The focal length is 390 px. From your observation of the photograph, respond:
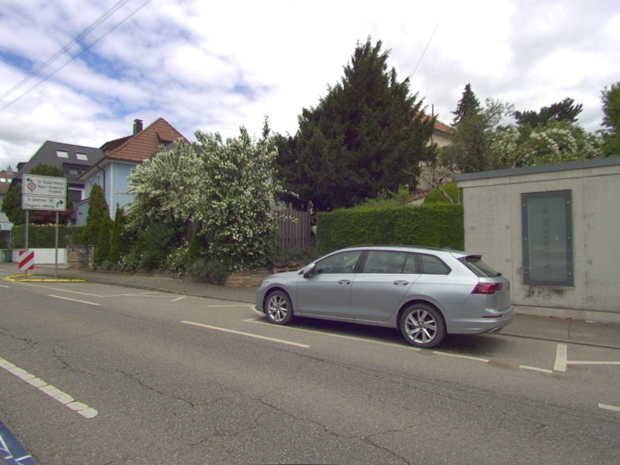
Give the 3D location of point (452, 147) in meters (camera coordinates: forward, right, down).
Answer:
(21.24, 7.71, -4.50)

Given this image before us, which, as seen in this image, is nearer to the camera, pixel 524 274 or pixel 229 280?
pixel 524 274

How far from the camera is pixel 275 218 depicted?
13738 mm

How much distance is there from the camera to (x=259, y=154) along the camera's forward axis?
13.8 meters

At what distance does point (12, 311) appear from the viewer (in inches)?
318

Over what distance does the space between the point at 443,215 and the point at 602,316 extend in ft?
11.3

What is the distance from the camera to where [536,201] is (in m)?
8.09

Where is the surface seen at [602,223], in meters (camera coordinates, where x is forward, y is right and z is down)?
(7.42, 5.47, -0.16)

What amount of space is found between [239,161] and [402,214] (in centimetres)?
613

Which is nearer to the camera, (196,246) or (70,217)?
(196,246)

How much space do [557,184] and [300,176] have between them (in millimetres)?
9617

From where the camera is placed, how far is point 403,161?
14823 millimetres

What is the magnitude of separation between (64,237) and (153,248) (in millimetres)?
15878

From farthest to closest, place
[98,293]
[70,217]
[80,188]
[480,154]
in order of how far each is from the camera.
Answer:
1. [80,188]
2. [70,217]
3. [480,154]
4. [98,293]

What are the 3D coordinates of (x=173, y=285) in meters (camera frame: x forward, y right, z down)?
(13.48, -4.82, 1.82)

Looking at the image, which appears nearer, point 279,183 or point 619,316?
point 619,316

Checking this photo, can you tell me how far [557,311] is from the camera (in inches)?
305

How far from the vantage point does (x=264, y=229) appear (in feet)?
43.6

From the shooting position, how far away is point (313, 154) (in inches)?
571

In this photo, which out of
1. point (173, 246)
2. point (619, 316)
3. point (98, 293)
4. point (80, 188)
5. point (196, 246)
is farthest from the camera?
point (80, 188)

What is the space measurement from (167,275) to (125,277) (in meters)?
2.58

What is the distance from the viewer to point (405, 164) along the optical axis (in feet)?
48.6

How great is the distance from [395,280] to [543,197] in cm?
433
